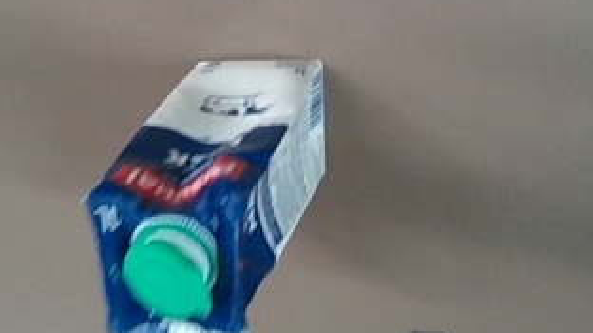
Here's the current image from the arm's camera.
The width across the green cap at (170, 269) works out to 3.1 cm.
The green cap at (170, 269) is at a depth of 24.8 cm.
